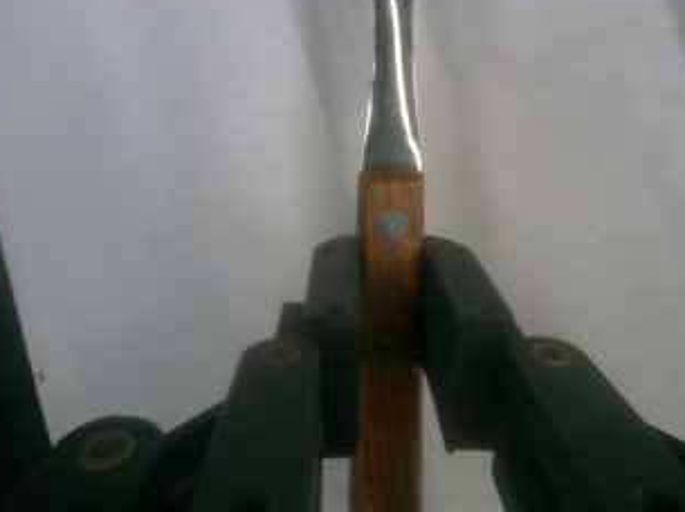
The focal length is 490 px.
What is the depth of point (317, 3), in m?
0.145
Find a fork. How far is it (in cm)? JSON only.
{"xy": [389, 311], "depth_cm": 9.0}
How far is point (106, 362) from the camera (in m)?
0.138
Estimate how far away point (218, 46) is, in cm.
14.4
